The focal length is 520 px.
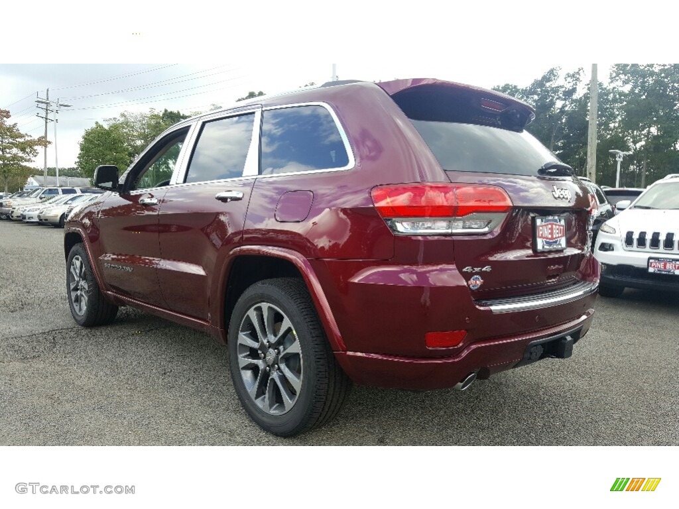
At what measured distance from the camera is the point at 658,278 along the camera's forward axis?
5.66 metres

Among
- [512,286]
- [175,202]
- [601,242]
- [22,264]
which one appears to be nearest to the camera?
[512,286]

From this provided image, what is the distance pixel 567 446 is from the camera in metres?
2.66

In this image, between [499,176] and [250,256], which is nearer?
[499,176]

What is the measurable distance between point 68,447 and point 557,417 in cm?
262

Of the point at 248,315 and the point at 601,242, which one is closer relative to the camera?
the point at 248,315

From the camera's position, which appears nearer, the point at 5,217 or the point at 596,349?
the point at 596,349

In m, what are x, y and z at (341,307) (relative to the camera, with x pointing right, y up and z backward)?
(0.01, -0.24, -2.31)

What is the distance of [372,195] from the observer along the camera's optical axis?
2.25 meters

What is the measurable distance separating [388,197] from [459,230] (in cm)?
32

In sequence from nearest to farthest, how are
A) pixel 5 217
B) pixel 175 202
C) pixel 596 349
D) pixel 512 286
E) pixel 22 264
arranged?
pixel 512 286
pixel 175 202
pixel 596 349
pixel 22 264
pixel 5 217

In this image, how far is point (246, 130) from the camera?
315 centimetres

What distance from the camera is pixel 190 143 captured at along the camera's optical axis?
359 cm

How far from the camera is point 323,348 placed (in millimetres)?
2459

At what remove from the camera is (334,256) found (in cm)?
231

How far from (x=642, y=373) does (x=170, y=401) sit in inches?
130

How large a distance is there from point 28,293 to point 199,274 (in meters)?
4.52

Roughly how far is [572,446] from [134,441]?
2.23 m

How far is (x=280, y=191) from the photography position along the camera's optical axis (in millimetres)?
2641

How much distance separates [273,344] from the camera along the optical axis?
2.71 meters

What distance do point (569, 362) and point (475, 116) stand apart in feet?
7.47

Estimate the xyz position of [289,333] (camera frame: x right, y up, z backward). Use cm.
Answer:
(-25, -40, -265)

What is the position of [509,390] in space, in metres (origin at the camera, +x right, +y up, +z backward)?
(1.11, -0.89, -3.39)
